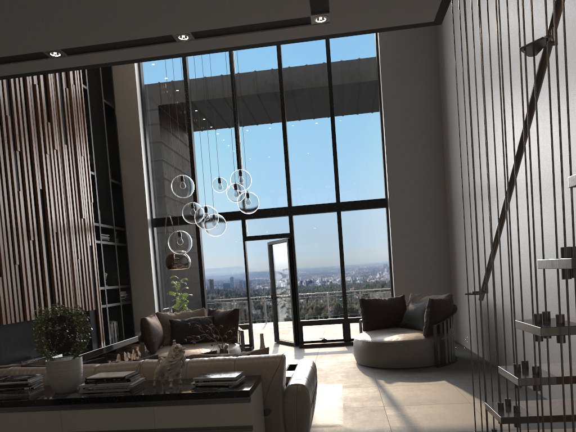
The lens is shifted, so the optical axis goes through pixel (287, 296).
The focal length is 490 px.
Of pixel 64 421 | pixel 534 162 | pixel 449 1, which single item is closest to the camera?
pixel 449 1

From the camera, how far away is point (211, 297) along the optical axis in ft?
29.9

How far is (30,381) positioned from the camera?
308cm

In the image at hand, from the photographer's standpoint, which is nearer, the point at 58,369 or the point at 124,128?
the point at 58,369

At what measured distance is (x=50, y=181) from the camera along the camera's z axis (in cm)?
639

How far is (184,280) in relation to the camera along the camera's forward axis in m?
9.14

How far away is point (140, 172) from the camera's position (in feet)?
29.0

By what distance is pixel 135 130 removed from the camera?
881cm

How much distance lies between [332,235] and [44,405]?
257 inches

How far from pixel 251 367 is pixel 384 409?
193 centimetres

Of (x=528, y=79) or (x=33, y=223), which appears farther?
(x=33, y=223)

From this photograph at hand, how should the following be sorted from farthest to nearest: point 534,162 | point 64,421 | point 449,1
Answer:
point 534,162 → point 64,421 → point 449,1

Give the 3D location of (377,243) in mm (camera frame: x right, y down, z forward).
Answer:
(1588, -926, 8714)

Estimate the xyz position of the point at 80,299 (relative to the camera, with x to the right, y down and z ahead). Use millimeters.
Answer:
(-2921, 48, 6937)

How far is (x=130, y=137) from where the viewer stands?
883 cm

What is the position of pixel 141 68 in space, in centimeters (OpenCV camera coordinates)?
(-266, -414, 895)

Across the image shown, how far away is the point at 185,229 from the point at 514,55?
6.03m

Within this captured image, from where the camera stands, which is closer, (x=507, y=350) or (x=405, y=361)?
(x=507, y=350)

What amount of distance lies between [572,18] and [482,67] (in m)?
2.23

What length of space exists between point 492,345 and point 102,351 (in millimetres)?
5347

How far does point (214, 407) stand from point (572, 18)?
3.78 meters

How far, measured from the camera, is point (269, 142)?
8825mm

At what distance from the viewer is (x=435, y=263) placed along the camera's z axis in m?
8.36
